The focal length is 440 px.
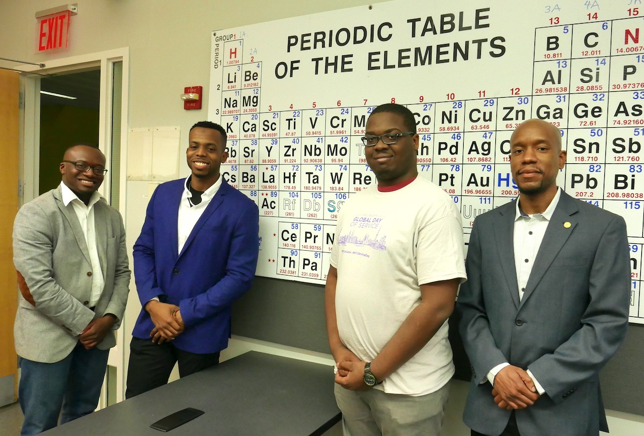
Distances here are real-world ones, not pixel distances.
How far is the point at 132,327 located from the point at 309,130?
1724 millimetres

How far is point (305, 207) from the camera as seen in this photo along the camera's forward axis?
86.3 inches

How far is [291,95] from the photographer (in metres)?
2.23

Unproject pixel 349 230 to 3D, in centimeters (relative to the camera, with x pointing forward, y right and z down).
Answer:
(159, 10, 4)

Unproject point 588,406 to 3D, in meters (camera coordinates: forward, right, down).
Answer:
(1.32, 0.80, 0.56)

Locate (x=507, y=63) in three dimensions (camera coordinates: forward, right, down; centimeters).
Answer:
(176, 74, -62)

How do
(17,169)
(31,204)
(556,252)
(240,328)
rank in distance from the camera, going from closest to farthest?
1. (556,252)
2. (31,204)
3. (240,328)
4. (17,169)

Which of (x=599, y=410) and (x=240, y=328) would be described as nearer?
(x=599, y=410)

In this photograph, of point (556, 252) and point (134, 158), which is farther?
point (134, 158)

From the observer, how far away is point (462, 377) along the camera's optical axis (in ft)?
5.97

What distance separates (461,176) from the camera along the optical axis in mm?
1845

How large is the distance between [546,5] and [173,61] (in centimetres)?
201

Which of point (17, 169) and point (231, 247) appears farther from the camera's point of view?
point (17, 169)

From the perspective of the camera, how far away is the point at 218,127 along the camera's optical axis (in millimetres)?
2145

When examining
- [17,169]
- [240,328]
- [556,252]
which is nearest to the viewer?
[556,252]

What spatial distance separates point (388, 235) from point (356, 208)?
0.69 feet

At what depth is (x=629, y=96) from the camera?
1.58 metres

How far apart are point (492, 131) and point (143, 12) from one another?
7.50 ft

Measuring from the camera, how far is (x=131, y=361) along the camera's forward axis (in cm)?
206

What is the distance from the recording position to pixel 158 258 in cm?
208

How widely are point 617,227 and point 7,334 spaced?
3.80 metres

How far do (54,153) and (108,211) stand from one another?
627 centimetres

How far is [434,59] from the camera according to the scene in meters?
1.90
